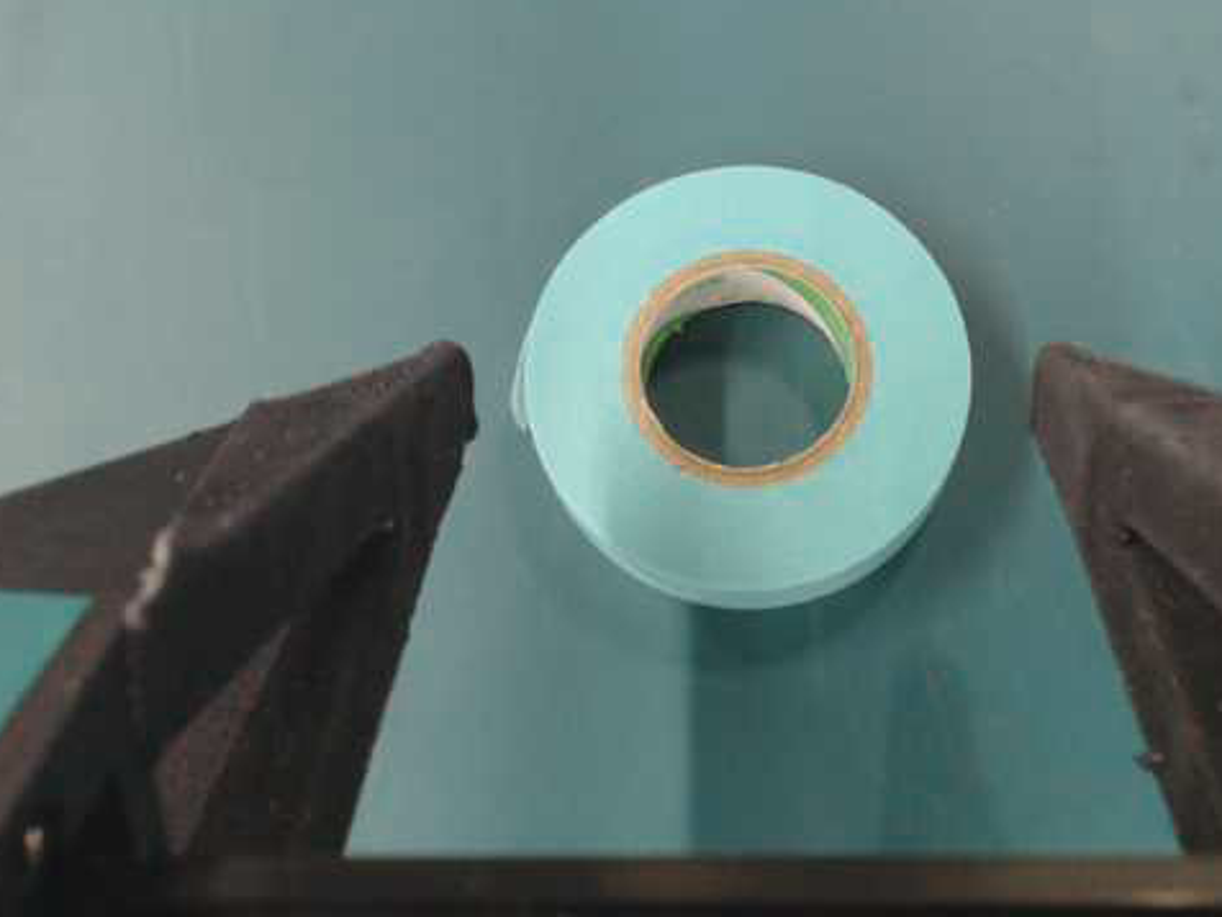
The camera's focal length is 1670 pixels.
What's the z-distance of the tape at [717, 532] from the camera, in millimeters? approximately 192 millimeters
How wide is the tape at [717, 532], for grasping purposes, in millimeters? approximately 54 millimeters
